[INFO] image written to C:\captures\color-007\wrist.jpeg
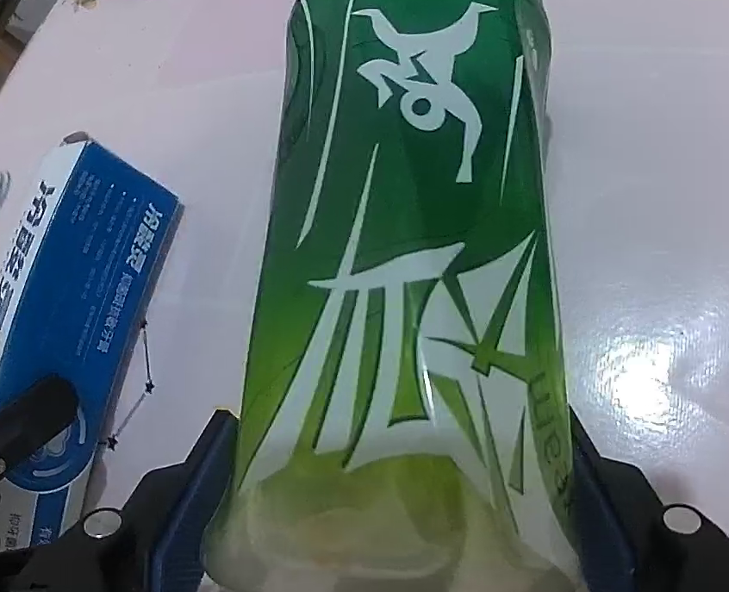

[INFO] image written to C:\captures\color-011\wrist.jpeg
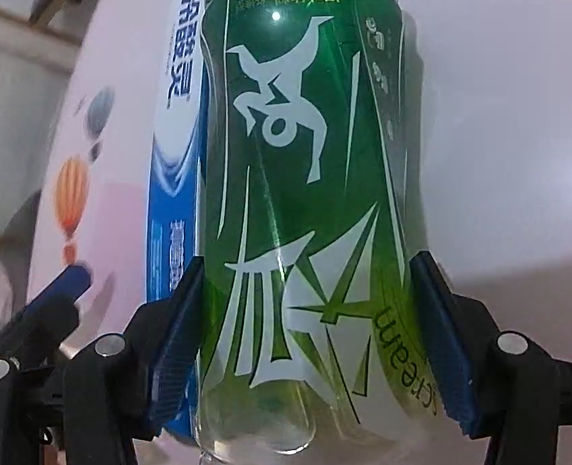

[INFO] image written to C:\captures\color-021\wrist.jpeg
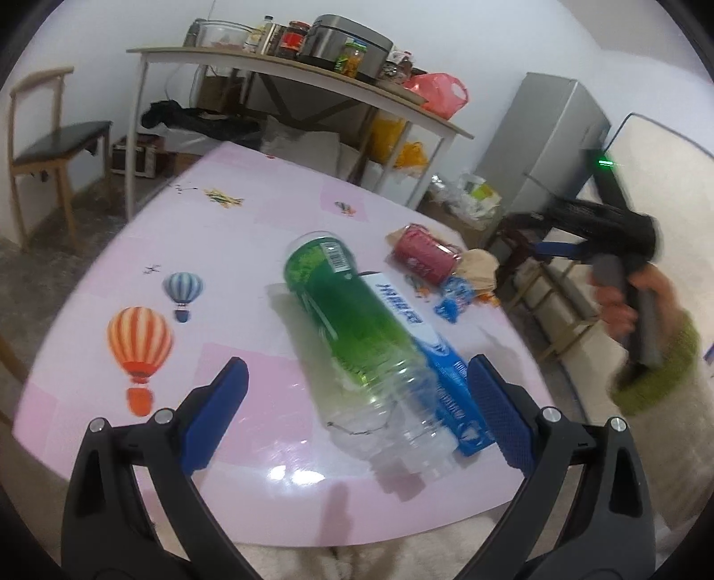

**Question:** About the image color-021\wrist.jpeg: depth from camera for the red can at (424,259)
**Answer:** Approx. 37.8 centimetres.

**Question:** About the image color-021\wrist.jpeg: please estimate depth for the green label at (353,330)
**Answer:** Approx. 19.7 centimetres.

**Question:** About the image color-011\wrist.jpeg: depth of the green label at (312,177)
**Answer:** Approx. 9.7 centimetres.

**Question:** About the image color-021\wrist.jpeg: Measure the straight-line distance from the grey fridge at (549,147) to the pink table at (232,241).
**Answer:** Approx. 197.5 centimetres.

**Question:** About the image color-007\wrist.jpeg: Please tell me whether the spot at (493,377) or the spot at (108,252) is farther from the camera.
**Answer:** The spot at (108,252).

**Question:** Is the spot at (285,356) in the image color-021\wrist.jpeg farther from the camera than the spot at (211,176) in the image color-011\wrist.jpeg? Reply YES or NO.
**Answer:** YES.

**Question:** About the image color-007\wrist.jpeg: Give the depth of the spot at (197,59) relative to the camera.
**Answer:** Approx. 23.3 centimetres.

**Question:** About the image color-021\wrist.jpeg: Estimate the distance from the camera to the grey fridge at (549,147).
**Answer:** Approx. 134.4 centimetres.

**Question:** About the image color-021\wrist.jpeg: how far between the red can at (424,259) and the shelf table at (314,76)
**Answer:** Approx. 63.3 centimetres.

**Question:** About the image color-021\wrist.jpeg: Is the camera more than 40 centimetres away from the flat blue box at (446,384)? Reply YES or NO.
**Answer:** NO.

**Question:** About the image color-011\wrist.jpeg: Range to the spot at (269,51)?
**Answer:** Approx. 10.3 centimetres.

